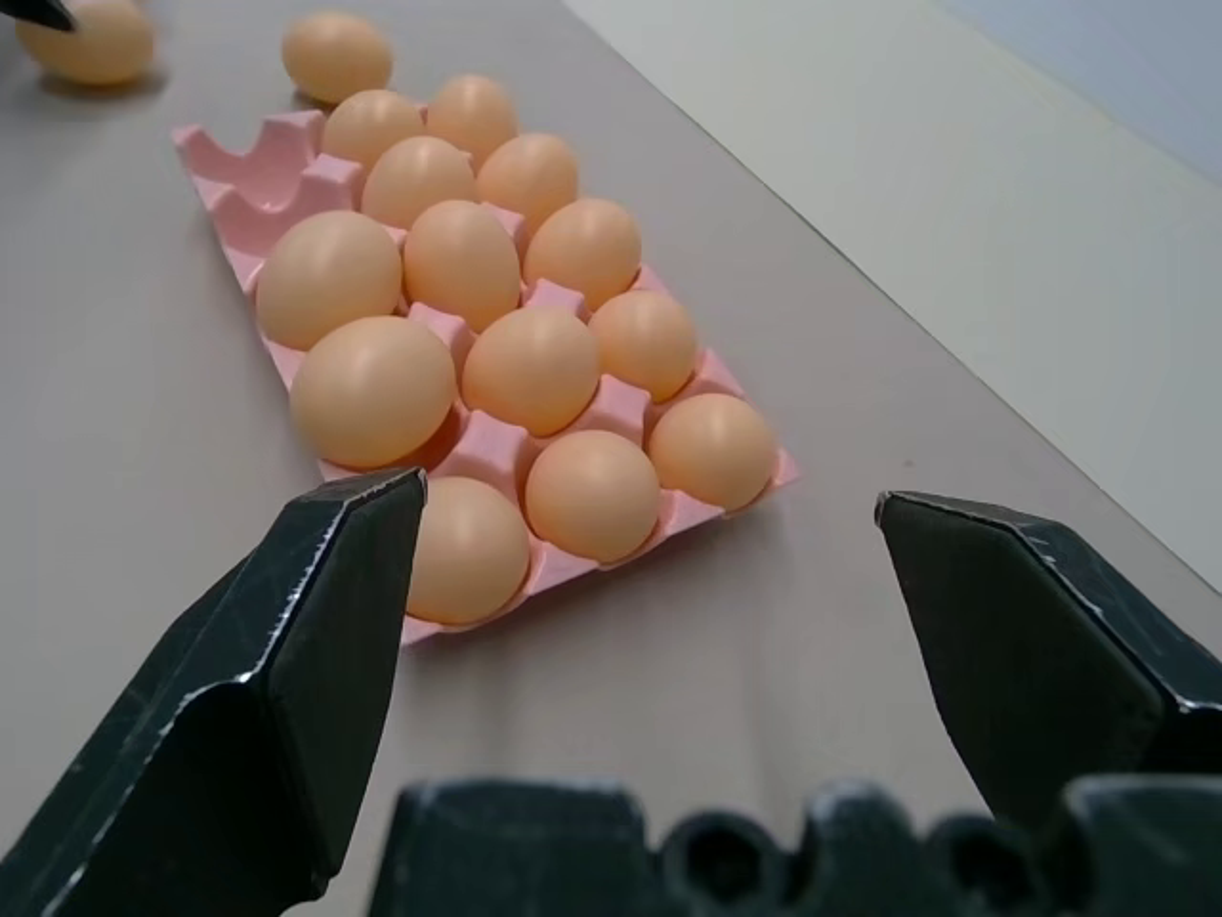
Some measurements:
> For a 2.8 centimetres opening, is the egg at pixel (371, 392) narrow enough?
No.
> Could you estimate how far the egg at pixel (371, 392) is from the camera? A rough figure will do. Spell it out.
Twenty centimetres.
